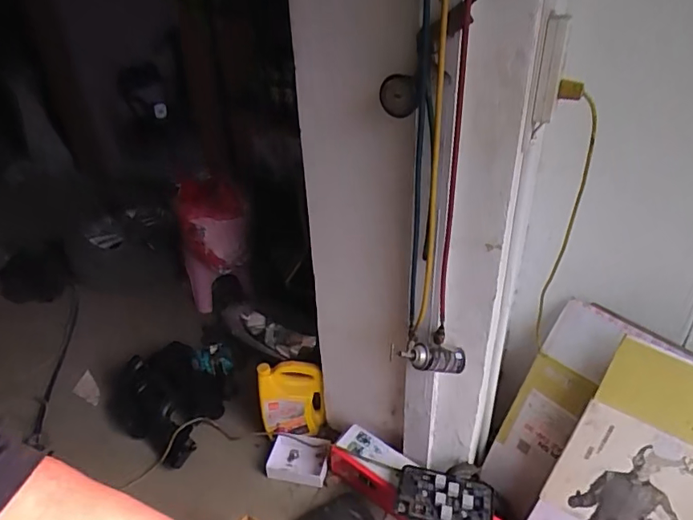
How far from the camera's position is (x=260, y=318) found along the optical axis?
1.96 m

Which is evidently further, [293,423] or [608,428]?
[293,423]

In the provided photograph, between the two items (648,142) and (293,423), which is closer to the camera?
(648,142)

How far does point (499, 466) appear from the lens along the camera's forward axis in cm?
142.4

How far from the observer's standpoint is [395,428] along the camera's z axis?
147.0 centimetres

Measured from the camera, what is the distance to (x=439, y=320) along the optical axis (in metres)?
1.18

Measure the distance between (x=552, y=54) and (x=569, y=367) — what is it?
2.494ft

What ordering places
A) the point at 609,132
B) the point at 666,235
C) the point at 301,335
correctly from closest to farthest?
the point at 609,132 < the point at 666,235 < the point at 301,335

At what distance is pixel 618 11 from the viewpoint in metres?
0.87

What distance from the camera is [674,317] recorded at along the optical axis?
4.002ft

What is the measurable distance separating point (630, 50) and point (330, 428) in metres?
1.28

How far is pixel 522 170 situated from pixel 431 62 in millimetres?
316

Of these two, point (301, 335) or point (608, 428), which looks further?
point (301, 335)

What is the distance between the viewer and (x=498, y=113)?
93.0 centimetres

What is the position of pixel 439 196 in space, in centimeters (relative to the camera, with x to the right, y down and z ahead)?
(19.0, -12.9, 104.1)

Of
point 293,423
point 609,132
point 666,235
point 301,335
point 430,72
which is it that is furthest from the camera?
point 301,335

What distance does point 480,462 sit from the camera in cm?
152.9

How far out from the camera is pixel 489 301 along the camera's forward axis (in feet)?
3.64

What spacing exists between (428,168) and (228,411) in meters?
1.10

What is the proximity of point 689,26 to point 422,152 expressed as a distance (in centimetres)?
51.1

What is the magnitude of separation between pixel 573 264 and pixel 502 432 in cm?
52.9

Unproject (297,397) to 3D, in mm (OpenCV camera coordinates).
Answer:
(-150, 417, 1558)

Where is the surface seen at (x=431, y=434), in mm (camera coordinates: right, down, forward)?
(226, 462, 1360)
